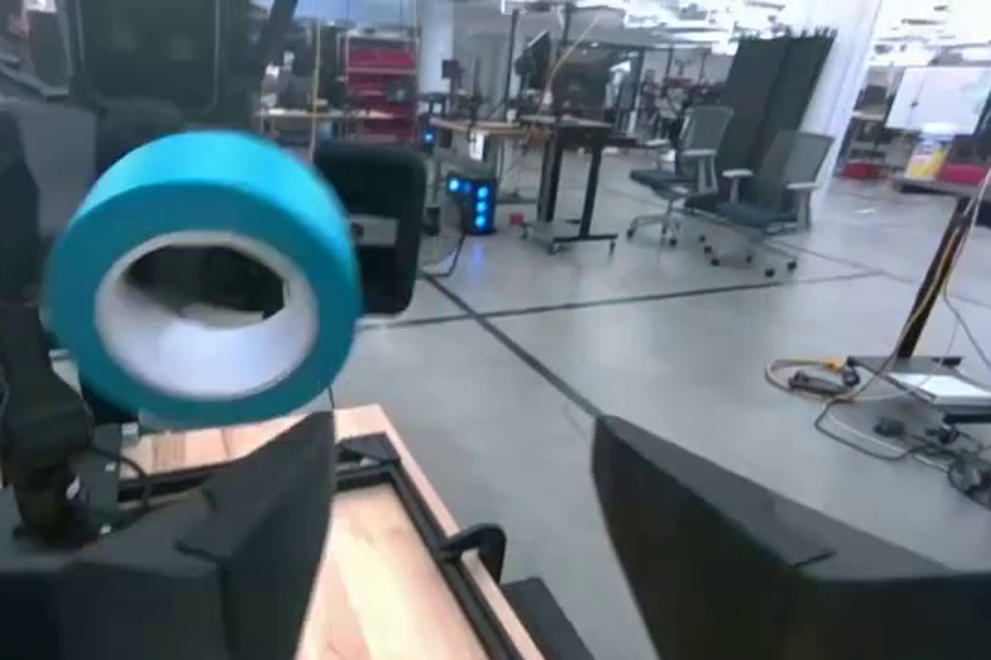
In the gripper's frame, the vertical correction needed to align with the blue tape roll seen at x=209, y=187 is 42 millimetres up.
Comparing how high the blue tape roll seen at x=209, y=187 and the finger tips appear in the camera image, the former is higher.
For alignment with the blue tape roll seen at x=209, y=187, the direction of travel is left.
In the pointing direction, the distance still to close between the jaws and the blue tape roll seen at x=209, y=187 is 16 millimetres.
